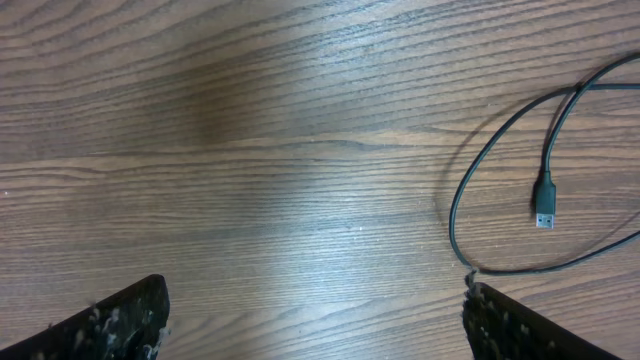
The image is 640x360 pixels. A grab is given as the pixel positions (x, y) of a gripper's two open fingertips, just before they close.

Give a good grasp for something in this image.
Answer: [[427, 164], [474, 184]]

